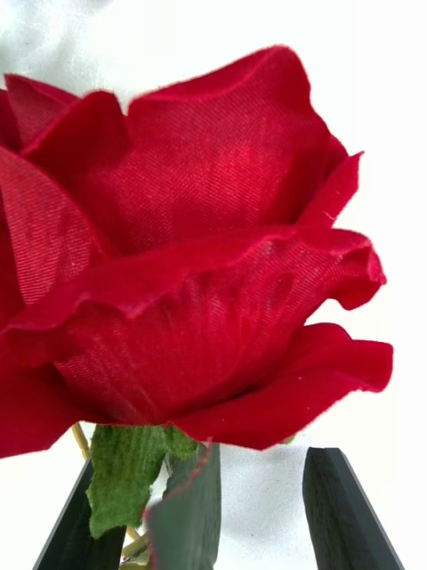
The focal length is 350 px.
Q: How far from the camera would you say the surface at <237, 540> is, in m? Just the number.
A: 0.124
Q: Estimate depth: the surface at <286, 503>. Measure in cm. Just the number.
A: 11.8
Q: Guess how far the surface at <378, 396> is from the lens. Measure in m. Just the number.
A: 0.106
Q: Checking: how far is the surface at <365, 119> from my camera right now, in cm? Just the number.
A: 8.9
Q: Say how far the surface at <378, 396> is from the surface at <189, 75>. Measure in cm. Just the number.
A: 10.7
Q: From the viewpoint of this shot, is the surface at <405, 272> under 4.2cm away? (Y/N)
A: N
